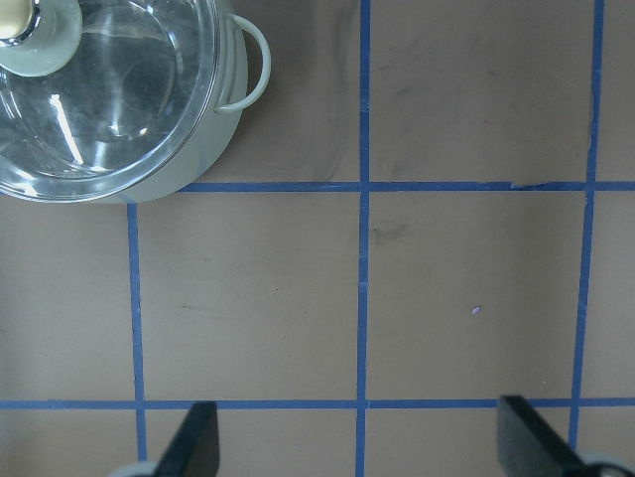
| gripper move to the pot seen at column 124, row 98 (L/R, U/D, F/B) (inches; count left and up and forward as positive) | (7.0, 6.1, 9.4) |
